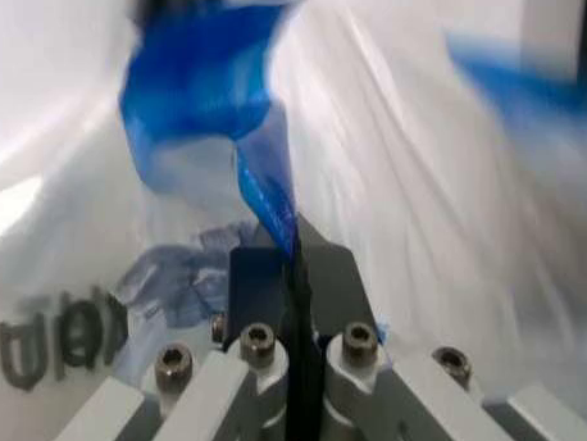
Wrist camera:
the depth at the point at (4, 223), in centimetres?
Approximately 20.7 centimetres.
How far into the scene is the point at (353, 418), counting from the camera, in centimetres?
Approximately 8.9 centimetres.
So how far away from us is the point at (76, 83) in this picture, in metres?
Approximately 0.241 metres.
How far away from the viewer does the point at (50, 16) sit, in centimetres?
Approximately 22.9 centimetres.
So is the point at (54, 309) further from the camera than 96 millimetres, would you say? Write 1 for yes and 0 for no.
1
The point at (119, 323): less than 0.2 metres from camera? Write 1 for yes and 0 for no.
0
